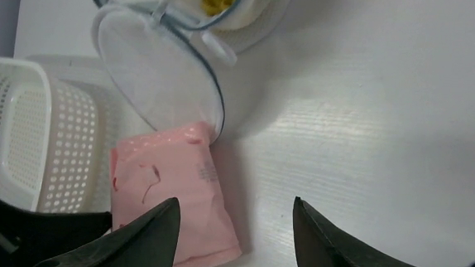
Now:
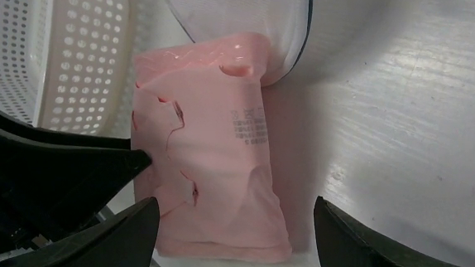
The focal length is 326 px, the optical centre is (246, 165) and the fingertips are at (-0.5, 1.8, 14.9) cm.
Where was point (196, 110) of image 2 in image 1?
[170, 168]
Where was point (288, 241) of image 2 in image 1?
[238, 245]
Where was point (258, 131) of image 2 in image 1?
[212, 173]
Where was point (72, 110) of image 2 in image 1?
[60, 195]
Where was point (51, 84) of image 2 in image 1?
[47, 176]
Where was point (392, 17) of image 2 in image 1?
[270, 100]
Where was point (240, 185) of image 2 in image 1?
[206, 208]
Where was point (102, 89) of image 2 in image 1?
[82, 176]
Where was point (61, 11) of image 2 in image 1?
[55, 123]
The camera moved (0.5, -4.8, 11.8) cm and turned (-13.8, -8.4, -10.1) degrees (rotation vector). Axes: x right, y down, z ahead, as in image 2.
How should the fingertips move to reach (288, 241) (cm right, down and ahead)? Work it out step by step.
In image 1: (238, 245)
Lens distortion: small
Corrected for the turn = (238, 245) rotated by (13.8, 8.4, 10.1) degrees = (279, 167)
Shift in y = 167 − 241 = -74 px
Pixels from centre = 167 − 165 = 2 px
Depth = (focal length × move down − pixels from centre × move ahead) ÷ shift = (326 × (-4.8) − 2 × 11.8) ÷ (-74) = (-1564.8 − 23.6) ÷ (-74) = -1588.4 ÷ (-74) = 21.5 cm
Right of the camera = (x − centre x) × depth ÷ focal length = (288 − 246) × 21.5 ÷ 326 = 2.8 cm
Down from the camera = (y − centre y) × depth ÷ focal length = (241 − 165) × 21.5 ÷ 326 = 5.0 cm
Offset = (right, down, depth) − fingertips = (2.8, 5.0, 21.5) − (-0.5, 1.8, 14.9) = (3.3, 3.2, 6.6) cm
Would the fingertips close on that exact spot? no
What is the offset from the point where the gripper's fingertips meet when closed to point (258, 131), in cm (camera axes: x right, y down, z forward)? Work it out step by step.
In image 1: (212, 173)
Lens distortion: small
Corrected for the turn = (212, 173) rotated by (13.8, 8.4, 10.1) degrees = (266, 92)
Shift in y = 92 − 131 = -39 px
Pixels from centre = 92 − 165 = -73 px
Depth = (focal length × move down − pixels from centre × move ahead) ÷ shift = (326 × (-4.8) − (-73) × 11.8) ÷ (-39) = (-1564.8 − (-861.4)) ÷ (-39) = -703.4 ÷ (-39) = 18.0 cm
Right of the camera = (x − centre x) × depth ÷ focal length = (258 − 246) × 18.0 ÷ 326 = 0.7 cm
Down from the camera = (y − centre y) × depth ÷ focal length = (131 − 165) × 18.0 ÷ 326 = -1.9 cm
Offset = (right, down, depth) − fingertips = (0.7, -1.9, 18.0) − (-0.5, 1.8, 14.9) = (1.2, -3.7, 3.1) cm
Would the fingertips close on that exact spot? no
